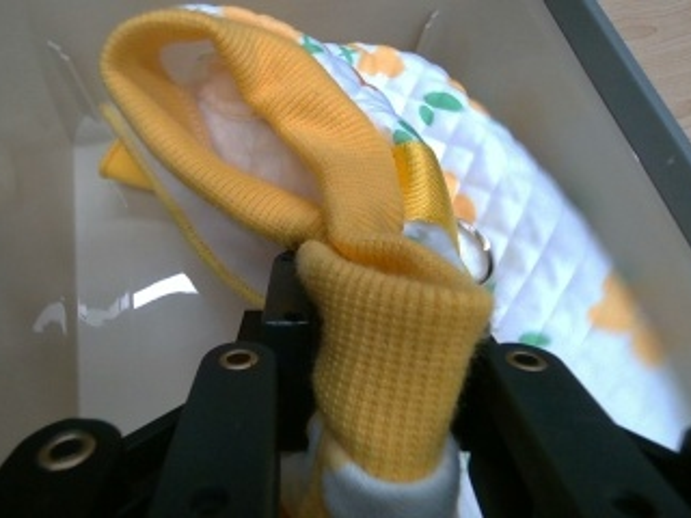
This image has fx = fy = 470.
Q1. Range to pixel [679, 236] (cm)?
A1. roughly 13.2 centimetres

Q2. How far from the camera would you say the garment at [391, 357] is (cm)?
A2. roughly 7.0 centimetres

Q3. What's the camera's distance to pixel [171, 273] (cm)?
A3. roughly 18.4 centimetres

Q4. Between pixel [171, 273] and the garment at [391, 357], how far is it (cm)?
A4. roughly 13.8 centimetres

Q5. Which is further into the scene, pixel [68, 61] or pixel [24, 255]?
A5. pixel [68, 61]

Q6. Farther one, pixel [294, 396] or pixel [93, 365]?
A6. pixel [93, 365]

